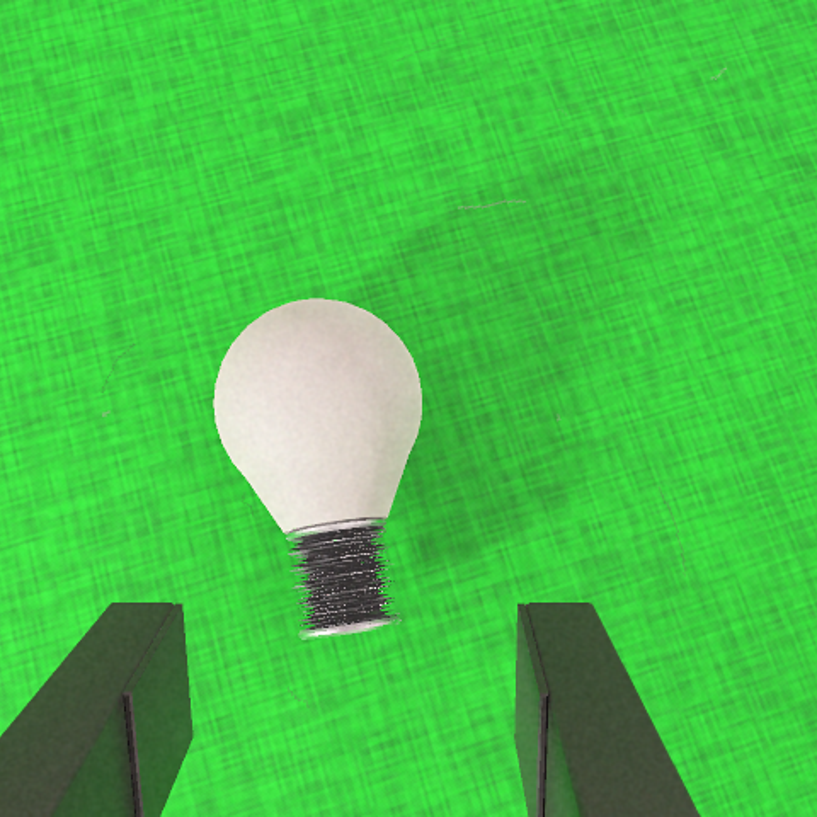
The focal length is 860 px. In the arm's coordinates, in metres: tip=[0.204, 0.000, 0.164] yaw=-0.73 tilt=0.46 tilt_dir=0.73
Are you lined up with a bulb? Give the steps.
Bulb: pixel (324, 445)
Going straight down, the gripper lands at: (360, 635)
Gap right in the picture ≈ -0.007 m
Gap up in the picture ≈ 0.044 m
Picture right, in the arm's axes = (cos(yaw), sin(yaw)) = (cos(-0.73), sin(-0.73)) = (0.745, -0.667)
Picture up, in the arm's axes = (-sin(yaw), cos(yaw)) = (0.667, 0.745)
Move = gap right · picture right + gap up · picture up = -0.007 · (0.745, -0.667) + 0.044 · (0.667, 0.745) = (0.024, 0.037) m
Goal = tip + move = (0.204, 0.000) + (0.024, 0.037) = (0.228, 0.037) m
Length of the move = √(0.024² + 0.037²) = 0.044 m
Lined up (within 0.02 m)? 0.044 ≥ 0.02, so no
